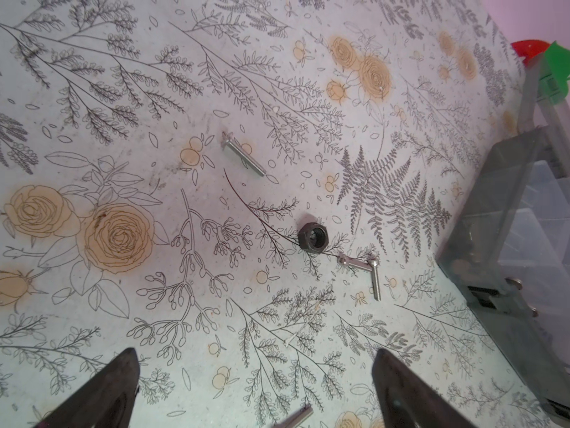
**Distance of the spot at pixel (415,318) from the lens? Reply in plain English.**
Depth: 242 millimetres.

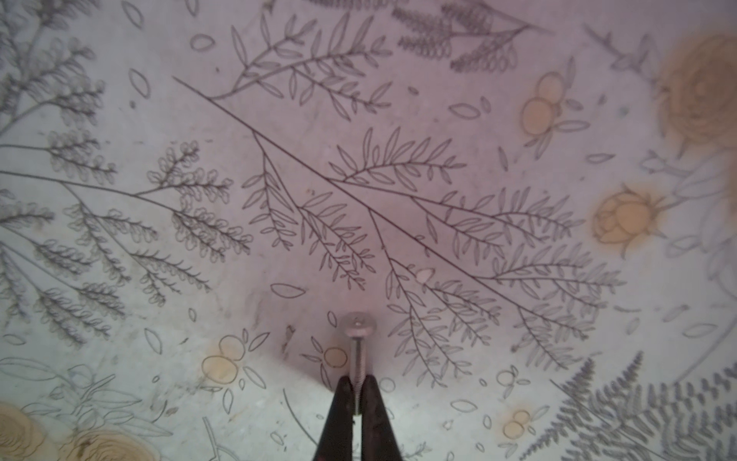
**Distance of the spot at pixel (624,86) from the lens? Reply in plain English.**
Depth: 75 millimetres.

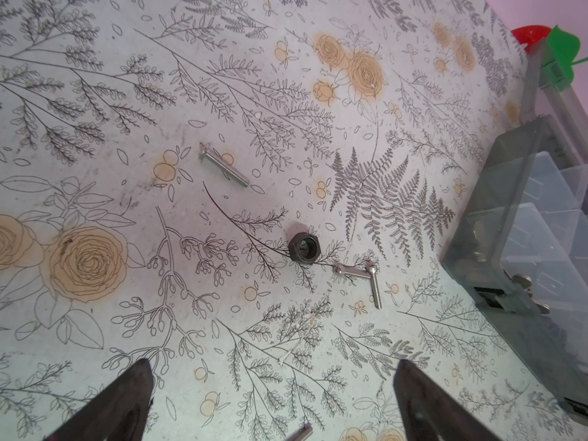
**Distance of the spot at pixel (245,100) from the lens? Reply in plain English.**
Depth: 186 millimetres.

